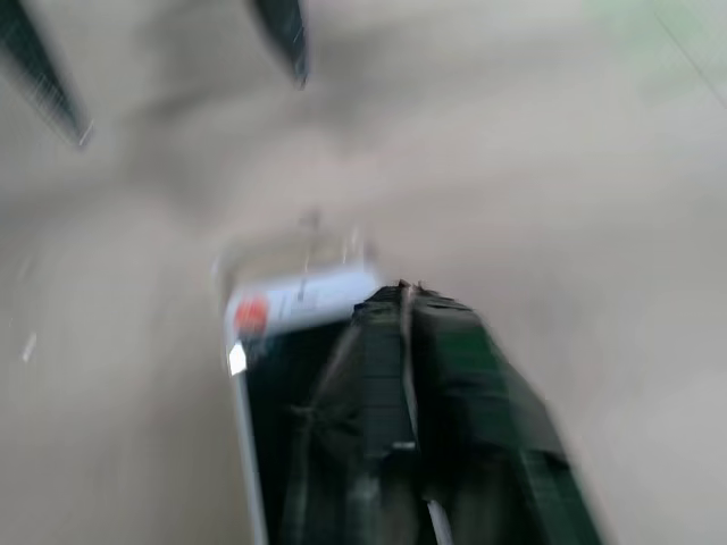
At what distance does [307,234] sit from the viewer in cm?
18.3

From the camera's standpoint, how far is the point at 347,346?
0.072 m

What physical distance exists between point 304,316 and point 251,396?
30 millimetres

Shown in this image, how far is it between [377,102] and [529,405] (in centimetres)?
16.9

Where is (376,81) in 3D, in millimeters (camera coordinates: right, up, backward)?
(8, 87, -203)

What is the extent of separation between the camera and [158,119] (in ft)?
0.632

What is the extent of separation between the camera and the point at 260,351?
5.64 inches

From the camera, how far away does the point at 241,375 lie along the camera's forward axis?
0.141m

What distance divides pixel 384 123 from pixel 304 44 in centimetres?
5.1

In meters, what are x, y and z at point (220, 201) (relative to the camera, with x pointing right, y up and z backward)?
(-0.057, 0.030, -0.187)

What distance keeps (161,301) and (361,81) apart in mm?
129

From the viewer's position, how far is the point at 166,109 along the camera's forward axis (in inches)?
7.64

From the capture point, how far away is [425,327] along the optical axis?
0.244ft

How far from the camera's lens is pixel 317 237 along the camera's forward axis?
0.182 metres

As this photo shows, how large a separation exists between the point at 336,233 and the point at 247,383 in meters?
0.072

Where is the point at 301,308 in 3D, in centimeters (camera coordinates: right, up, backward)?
(-1.9, -1.2, -15.1)

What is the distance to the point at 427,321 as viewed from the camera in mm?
75
